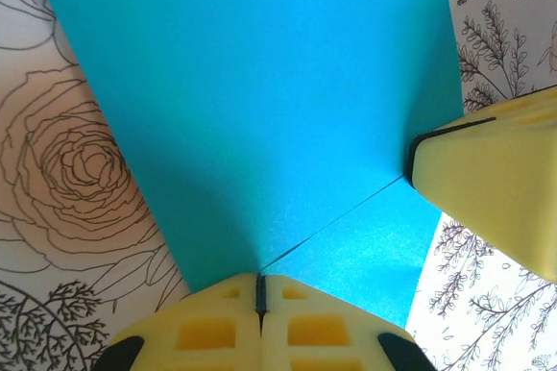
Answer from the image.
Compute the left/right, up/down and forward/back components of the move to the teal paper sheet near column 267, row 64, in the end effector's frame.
right: 1 millimeter, up: 53 millimeters, forward: 17 millimeters

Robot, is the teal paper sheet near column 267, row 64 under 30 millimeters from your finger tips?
no

